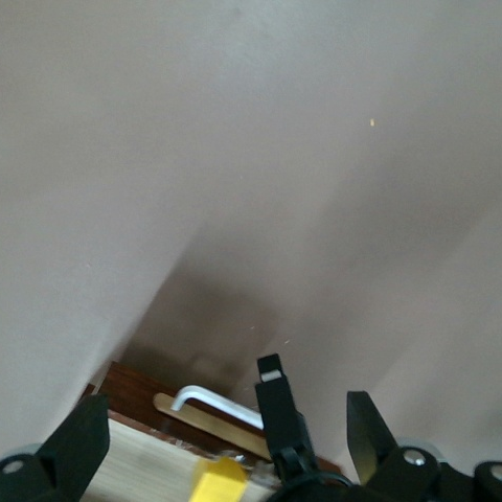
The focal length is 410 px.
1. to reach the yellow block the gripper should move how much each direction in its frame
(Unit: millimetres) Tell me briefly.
The yellow block is 27 mm left, 218 mm down and 248 mm forward.
